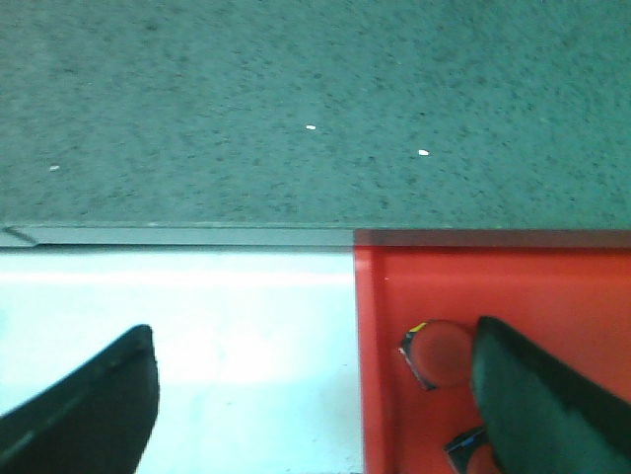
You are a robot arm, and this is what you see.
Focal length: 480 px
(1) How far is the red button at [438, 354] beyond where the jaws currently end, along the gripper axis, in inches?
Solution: Approx. 5.5 in.
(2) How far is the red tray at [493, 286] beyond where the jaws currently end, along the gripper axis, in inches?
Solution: Approx. 9.0 in.
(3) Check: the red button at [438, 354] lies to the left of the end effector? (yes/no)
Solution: No
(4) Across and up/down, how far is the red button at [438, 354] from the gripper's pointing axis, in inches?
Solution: Go 2.7 in right and 3.8 in down.
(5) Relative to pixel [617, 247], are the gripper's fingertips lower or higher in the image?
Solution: In the image, the gripper's fingertips appear lower than pixel [617, 247].
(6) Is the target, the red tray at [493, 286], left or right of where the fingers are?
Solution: Pretty sure it's right.
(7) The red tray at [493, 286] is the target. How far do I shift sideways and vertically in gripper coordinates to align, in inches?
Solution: You'd move 5.1 in right and 3.9 in down.
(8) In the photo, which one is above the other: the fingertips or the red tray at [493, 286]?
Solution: In the photo, the red tray at [493, 286] is above the fingertips.
